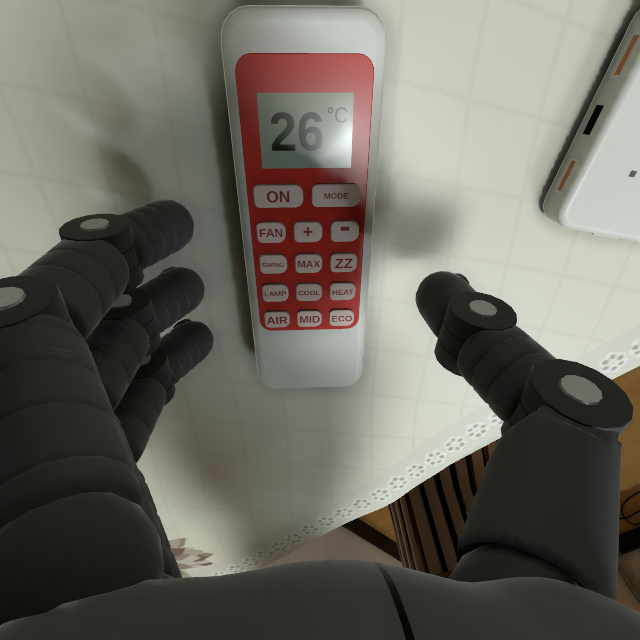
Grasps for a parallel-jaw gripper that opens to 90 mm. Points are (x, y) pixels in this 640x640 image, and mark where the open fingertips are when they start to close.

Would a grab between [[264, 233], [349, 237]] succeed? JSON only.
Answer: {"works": false, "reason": "too_narrow"}

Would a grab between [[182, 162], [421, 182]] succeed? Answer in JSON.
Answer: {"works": true}

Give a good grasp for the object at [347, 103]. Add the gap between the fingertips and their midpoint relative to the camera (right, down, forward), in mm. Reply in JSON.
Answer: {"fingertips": [[218, 236], [394, 233]], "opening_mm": 72, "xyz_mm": [-5, -35, 156]}

